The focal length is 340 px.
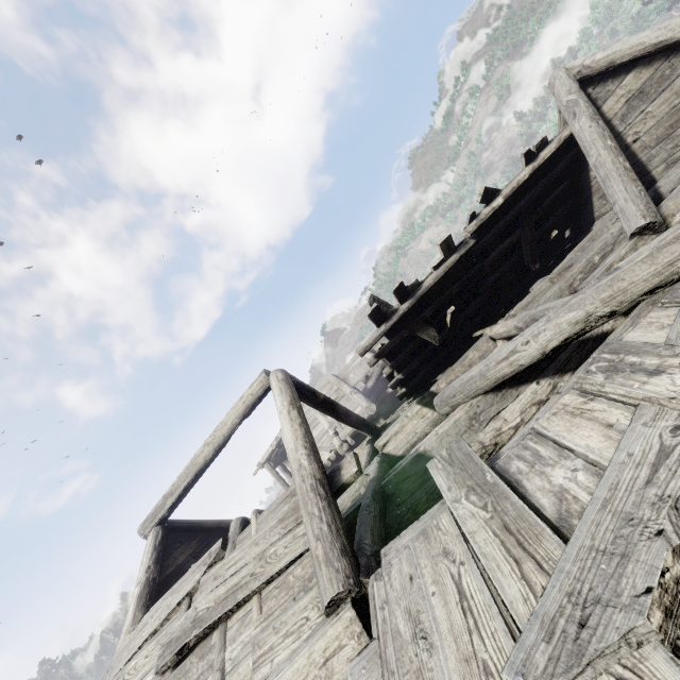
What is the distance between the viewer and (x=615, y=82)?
6.88 meters

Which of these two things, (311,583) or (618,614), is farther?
(311,583)

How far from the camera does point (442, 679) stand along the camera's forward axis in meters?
1.95

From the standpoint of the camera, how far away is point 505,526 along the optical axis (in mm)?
2314

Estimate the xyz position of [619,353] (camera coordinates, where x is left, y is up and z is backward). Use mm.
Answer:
(-2205, -105, -2678)

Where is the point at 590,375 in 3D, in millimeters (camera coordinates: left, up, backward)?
(-2058, -293, -2797)

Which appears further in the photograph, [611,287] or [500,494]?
[611,287]

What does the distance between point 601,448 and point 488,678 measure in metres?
1.52

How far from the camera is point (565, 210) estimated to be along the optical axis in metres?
9.66

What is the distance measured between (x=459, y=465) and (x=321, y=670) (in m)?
2.19

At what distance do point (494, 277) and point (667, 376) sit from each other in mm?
8225

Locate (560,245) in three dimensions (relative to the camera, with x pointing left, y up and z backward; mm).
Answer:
(-6956, 2967, -10727)

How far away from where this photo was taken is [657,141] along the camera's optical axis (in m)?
7.12

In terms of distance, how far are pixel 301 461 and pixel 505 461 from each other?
2.79 metres

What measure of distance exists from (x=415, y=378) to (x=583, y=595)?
912 centimetres

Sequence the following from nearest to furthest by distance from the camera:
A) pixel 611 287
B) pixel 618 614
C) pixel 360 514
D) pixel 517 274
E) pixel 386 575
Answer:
pixel 618 614, pixel 386 575, pixel 611 287, pixel 360 514, pixel 517 274

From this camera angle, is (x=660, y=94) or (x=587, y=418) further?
(x=660, y=94)

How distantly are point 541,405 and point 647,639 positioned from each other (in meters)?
4.21

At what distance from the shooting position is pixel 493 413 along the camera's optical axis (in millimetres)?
5281

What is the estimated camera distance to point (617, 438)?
226 centimetres

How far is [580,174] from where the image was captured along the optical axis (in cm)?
912

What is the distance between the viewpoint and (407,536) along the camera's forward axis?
327cm

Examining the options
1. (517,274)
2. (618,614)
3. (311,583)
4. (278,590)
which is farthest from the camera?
(517,274)
